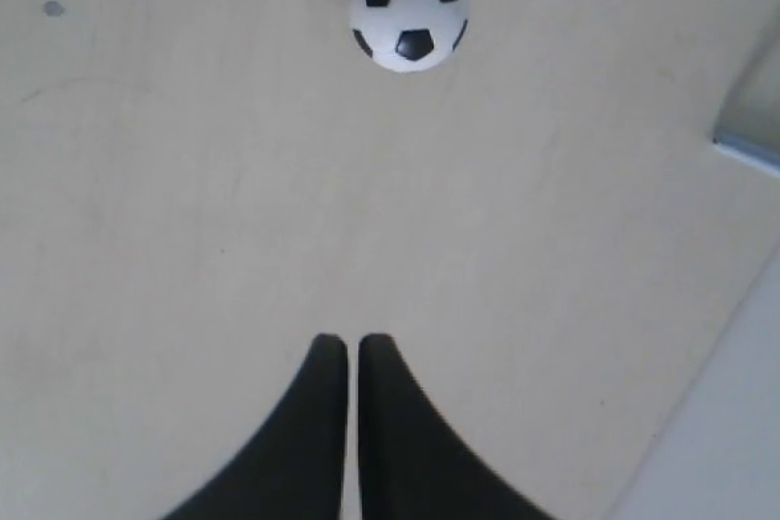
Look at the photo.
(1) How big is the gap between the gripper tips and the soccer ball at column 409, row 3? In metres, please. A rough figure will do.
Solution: 0.11 metres
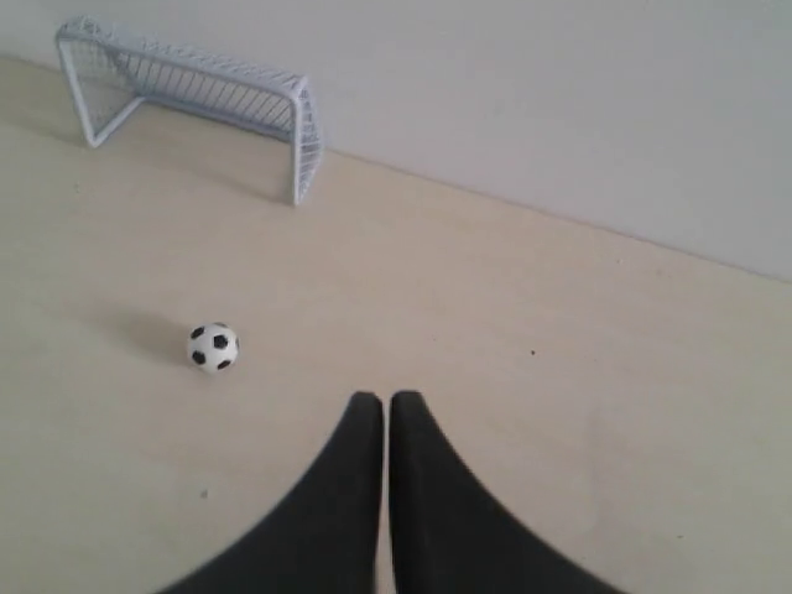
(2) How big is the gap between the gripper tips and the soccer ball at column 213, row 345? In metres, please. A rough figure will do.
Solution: 0.32 metres
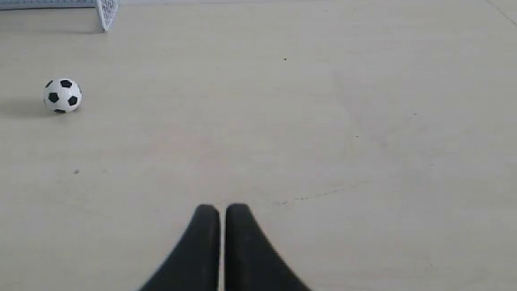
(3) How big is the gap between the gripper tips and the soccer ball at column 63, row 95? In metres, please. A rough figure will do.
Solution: 0.35 metres
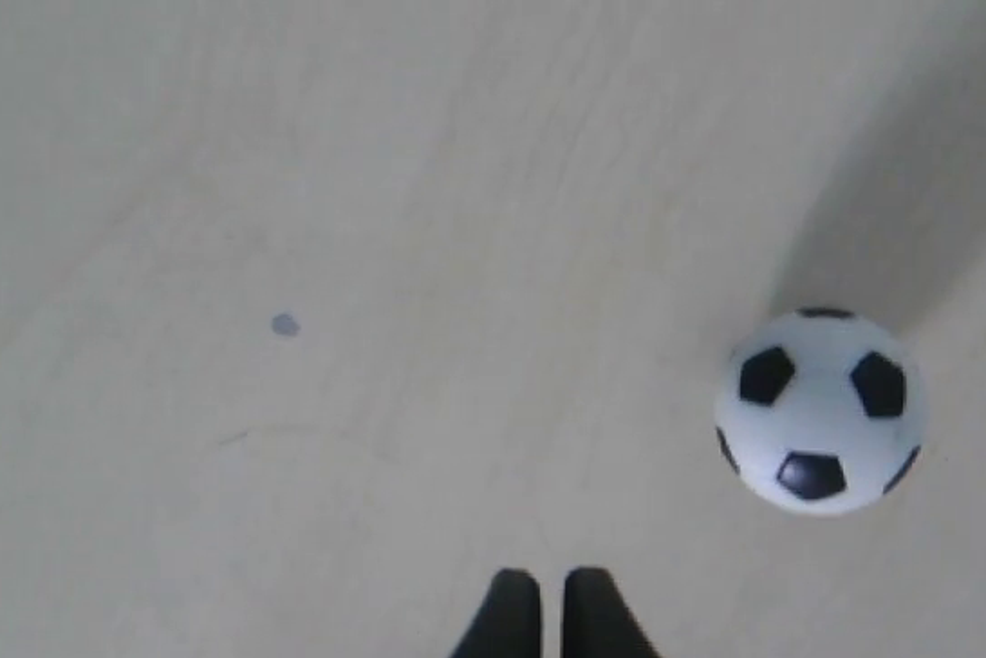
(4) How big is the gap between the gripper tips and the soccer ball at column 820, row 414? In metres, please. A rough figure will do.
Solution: 0.06 metres
